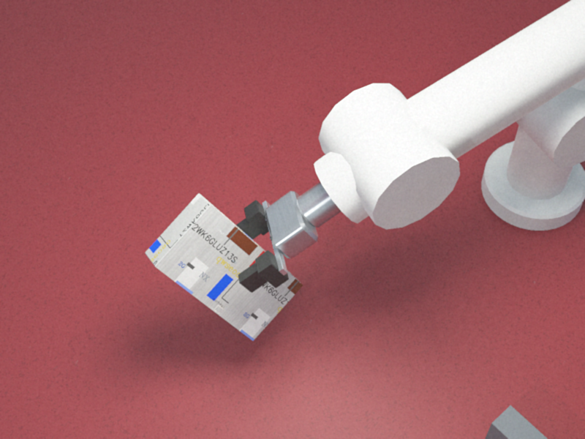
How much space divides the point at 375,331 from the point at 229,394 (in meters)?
0.204

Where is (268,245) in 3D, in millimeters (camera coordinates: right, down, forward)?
(-34, 36, 1190)

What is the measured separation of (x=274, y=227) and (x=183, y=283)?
11.9cm

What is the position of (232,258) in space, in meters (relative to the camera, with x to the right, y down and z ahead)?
(-0.068, 0.045, 0.979)

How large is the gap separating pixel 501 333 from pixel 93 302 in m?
0.536

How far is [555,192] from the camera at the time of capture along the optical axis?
1.176 metres

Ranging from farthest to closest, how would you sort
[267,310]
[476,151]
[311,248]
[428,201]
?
[476,151] > [311,248] > [267,310] > [428,201]

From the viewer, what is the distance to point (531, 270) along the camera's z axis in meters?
1.157

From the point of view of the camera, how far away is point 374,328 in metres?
1.111

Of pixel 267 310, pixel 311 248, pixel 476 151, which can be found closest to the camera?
pixel 267 310

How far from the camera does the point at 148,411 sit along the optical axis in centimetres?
105.1

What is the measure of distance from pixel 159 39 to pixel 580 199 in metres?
0.726

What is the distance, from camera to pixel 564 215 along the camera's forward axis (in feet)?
3.842

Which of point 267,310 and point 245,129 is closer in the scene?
point 267,310

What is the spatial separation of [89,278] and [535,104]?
622mm

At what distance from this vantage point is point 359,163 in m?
0.899

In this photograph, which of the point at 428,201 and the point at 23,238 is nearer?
the point at 428,201

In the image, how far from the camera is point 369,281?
45.38 inches

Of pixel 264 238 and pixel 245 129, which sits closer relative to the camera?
pixel 264 238

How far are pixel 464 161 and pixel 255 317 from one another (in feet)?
1.430

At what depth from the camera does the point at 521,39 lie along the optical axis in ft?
3.098

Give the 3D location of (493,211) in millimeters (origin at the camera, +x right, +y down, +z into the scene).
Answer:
(284, -11, 1208)

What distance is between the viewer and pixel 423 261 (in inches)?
46.02
